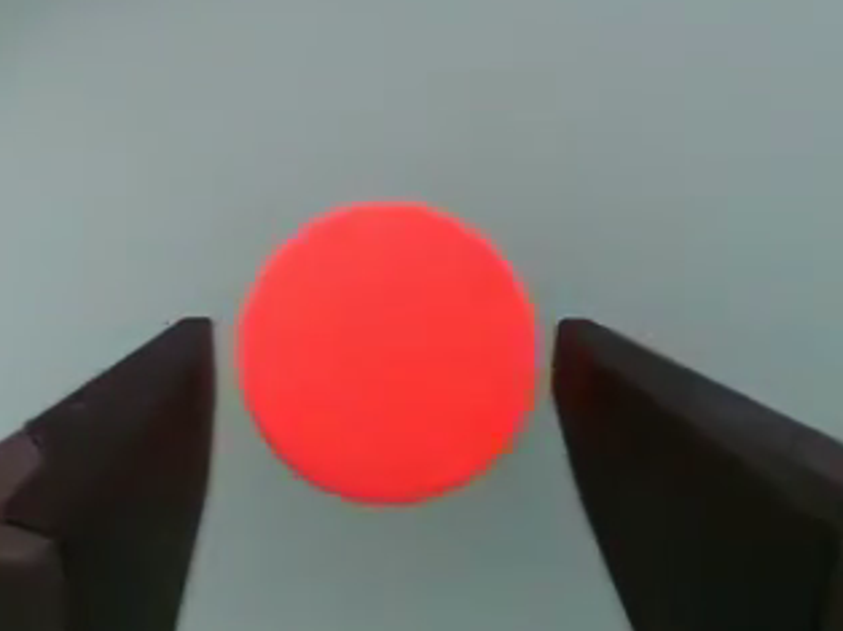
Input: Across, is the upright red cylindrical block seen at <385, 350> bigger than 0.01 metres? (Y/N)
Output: Y.
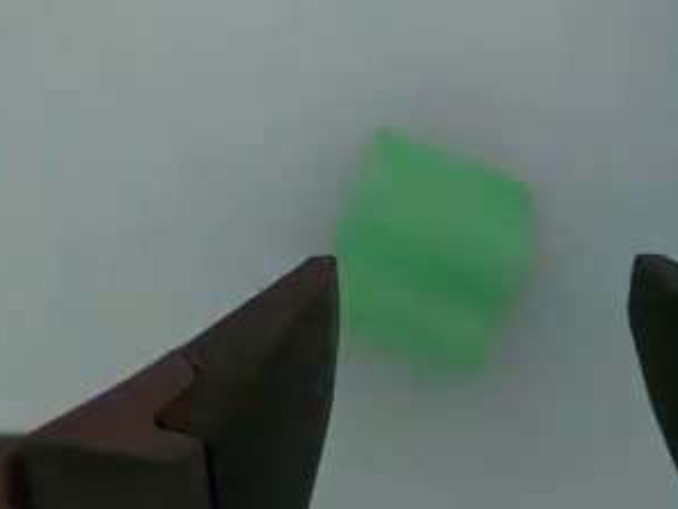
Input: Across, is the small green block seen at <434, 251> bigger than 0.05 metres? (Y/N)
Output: N.
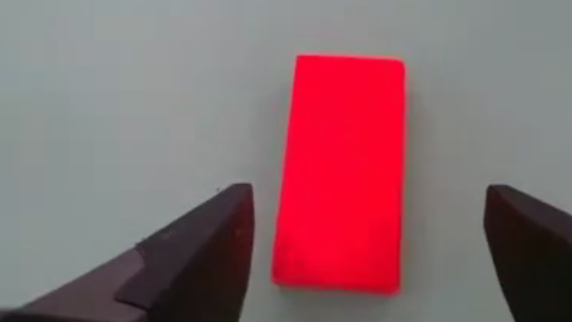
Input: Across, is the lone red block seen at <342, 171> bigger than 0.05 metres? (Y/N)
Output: N.
